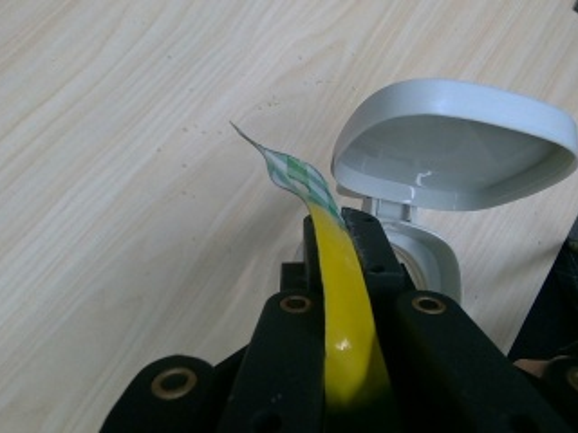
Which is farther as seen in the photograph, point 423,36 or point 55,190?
point 423,36

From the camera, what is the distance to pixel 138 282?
25.5 cm

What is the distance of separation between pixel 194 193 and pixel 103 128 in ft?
0.25

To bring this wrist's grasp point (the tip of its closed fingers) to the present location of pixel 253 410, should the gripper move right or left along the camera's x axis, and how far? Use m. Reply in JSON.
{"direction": "left", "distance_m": 0.018}

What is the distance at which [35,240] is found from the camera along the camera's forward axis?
0.25 metres

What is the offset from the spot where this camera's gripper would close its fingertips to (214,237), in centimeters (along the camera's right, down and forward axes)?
(-6.4, 0.7, 15.3)

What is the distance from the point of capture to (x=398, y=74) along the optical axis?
30.6cm

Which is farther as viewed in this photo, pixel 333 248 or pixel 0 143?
pixel 0 143

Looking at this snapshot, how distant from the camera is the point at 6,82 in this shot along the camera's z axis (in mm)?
266

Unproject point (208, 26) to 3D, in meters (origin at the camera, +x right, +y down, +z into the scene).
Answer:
(-0.059, -0.141, 0.292)

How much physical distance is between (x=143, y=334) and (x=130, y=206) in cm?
8.3

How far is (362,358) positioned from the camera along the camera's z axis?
66mm

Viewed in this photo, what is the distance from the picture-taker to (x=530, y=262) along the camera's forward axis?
0.29 metres

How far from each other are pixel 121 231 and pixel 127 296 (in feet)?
0.14

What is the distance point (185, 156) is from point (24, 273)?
0.404 ft

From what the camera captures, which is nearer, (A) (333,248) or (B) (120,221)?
(A) (333,248)

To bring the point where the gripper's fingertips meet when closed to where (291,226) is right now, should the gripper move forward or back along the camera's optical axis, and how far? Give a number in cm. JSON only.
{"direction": "forward", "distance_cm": 16.2}

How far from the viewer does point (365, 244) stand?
96 millimetres

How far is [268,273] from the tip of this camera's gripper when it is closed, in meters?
0.16

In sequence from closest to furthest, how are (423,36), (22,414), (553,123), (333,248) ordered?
(333,248), (553,123), (22,414), (423,36)

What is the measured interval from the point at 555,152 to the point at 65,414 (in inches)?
11.16

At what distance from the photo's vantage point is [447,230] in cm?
29.0

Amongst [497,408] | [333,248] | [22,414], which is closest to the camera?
[497,408]

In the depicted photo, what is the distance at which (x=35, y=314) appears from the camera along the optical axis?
9.62 inches

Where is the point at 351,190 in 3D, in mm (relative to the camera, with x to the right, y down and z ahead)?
(27, -11, 170)

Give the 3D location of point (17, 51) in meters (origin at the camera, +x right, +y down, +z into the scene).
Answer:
(-0.184, -0.112, 0.270)
